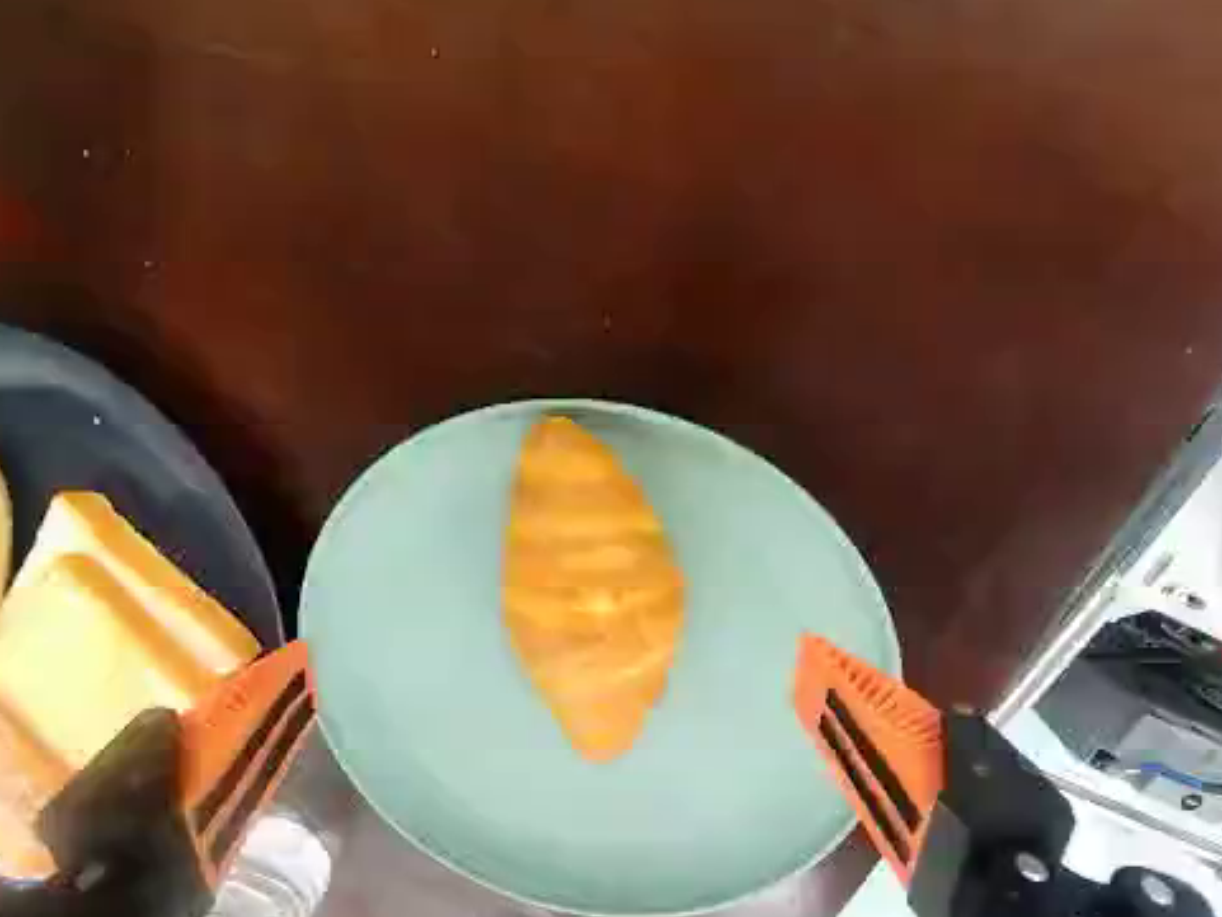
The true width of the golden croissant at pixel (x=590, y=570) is 6.2 centimetres.
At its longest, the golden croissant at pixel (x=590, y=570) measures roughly 12.1 centimetres.
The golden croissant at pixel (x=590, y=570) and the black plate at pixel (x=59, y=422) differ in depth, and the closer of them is the golden croissant.
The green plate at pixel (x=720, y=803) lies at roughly 27.0 centimetres from the camera.
